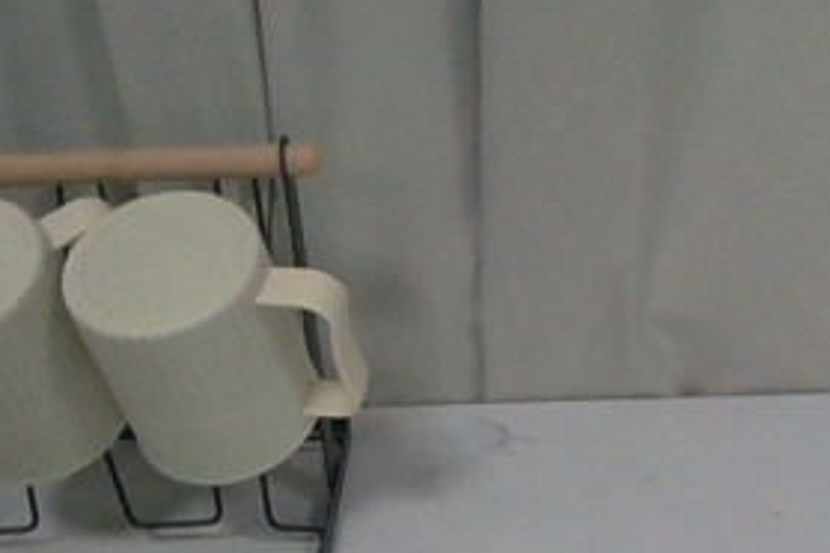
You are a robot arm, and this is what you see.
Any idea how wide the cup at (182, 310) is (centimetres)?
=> 9.0 centimeters
